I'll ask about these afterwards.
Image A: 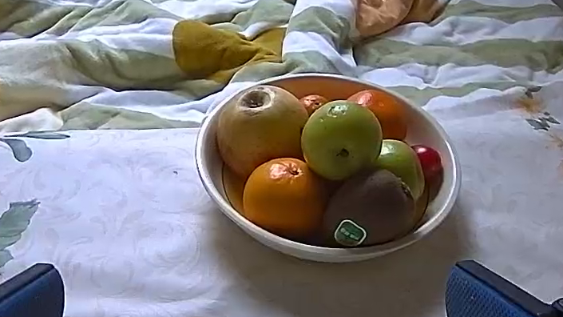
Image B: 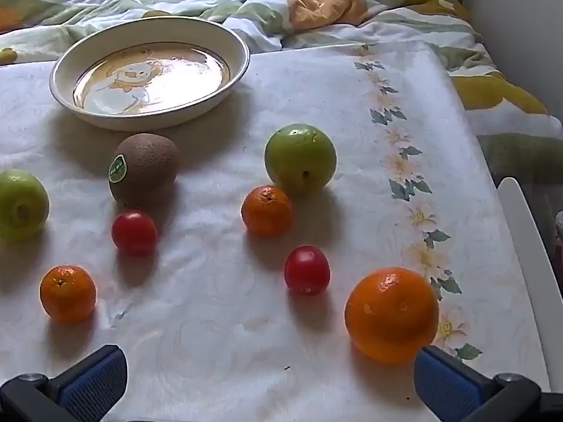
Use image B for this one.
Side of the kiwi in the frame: left.
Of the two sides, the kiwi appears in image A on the right.
